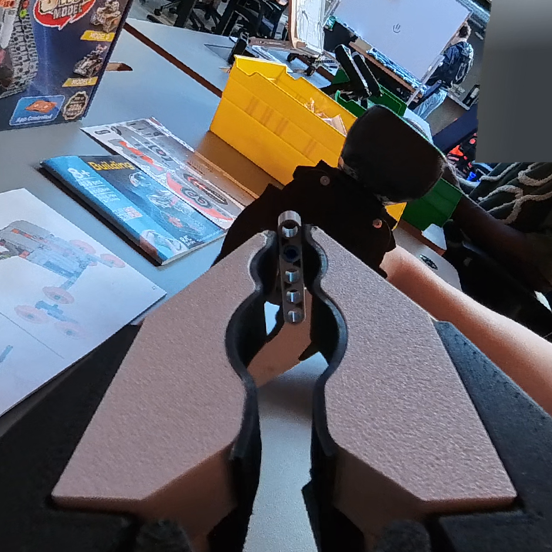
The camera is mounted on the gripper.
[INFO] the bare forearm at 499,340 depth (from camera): 37.0 cm
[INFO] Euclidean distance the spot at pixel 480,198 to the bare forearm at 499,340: 99.6 cm
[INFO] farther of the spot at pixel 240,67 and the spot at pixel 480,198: The spot at pixel 480,198
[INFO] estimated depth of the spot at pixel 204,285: 10.8 cm
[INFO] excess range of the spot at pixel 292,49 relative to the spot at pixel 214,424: 122.5 cm
